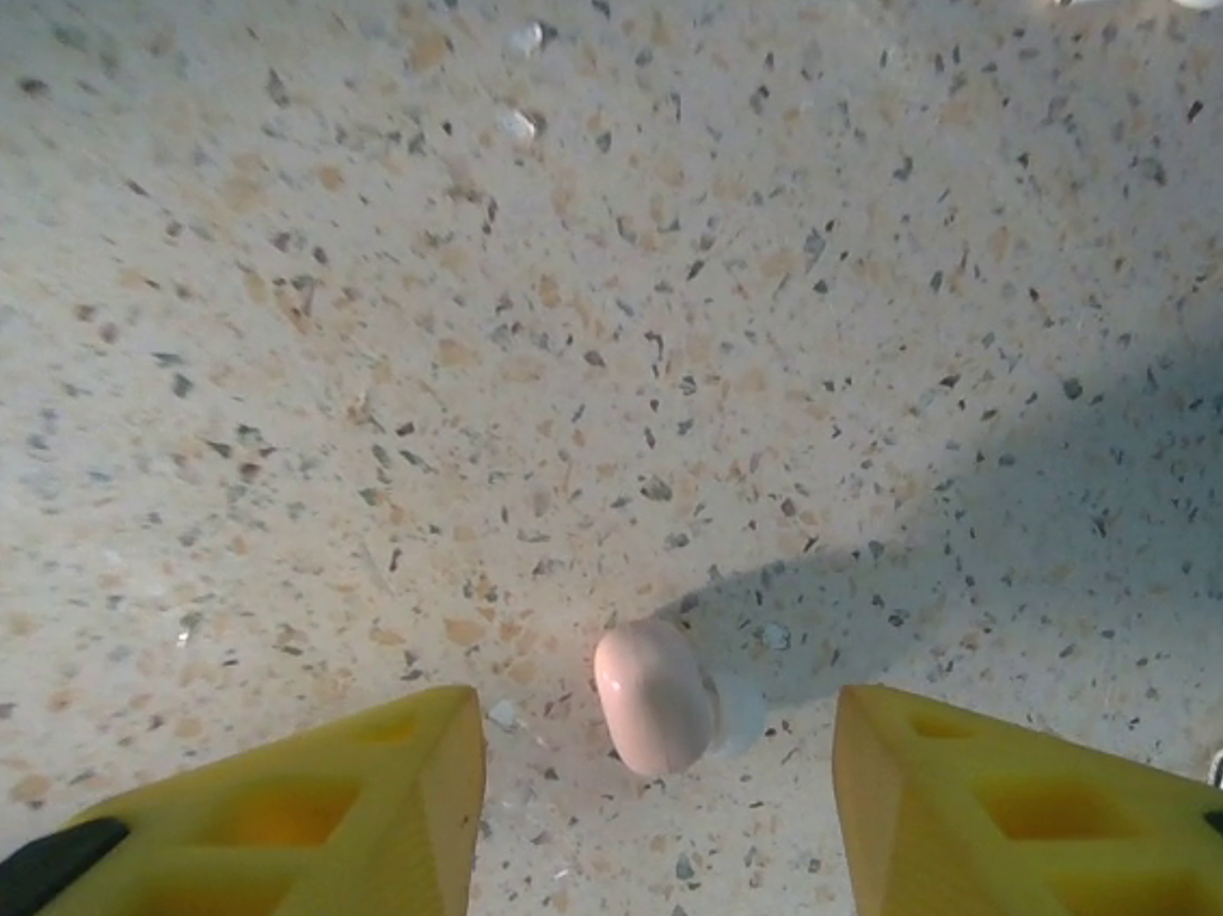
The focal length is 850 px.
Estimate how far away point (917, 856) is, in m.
0.068
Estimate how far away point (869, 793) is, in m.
0.081
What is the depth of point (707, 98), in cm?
11.4
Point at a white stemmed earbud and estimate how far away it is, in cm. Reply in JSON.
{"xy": [675, 711], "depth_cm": 11.0}
